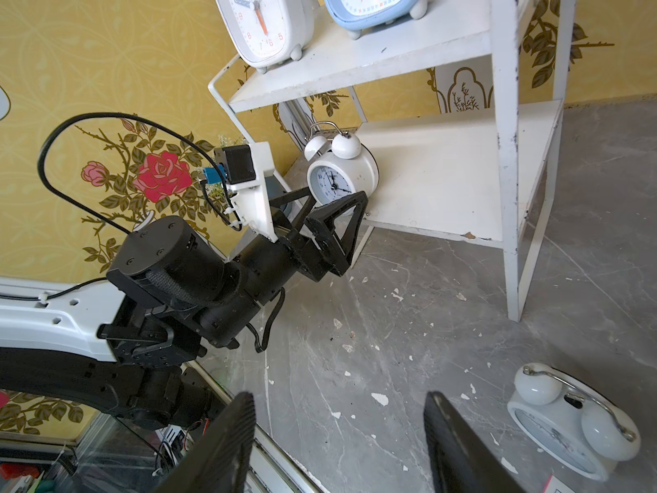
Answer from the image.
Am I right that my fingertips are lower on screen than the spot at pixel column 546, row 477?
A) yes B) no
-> B
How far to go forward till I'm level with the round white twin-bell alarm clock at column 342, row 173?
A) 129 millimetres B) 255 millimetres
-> B
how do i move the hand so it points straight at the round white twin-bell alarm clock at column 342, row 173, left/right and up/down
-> right by 8 millimetres, up by 18 millimetres
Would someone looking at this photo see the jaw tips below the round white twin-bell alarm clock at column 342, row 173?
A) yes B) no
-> A
